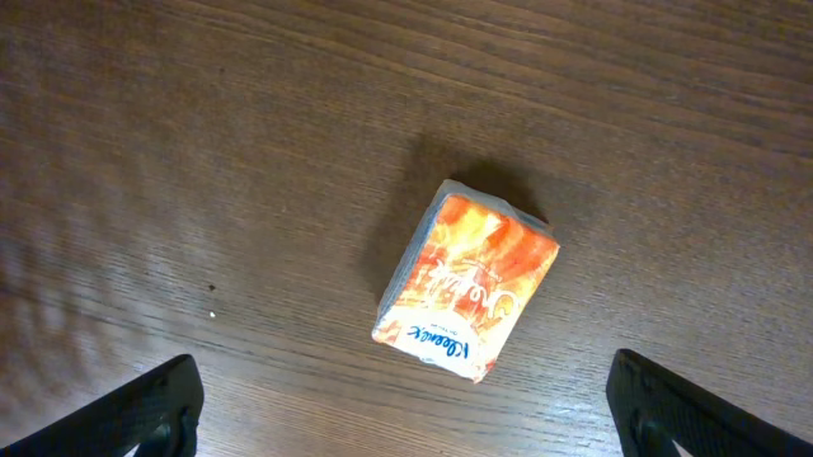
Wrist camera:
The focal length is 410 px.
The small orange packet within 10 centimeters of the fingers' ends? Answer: yes
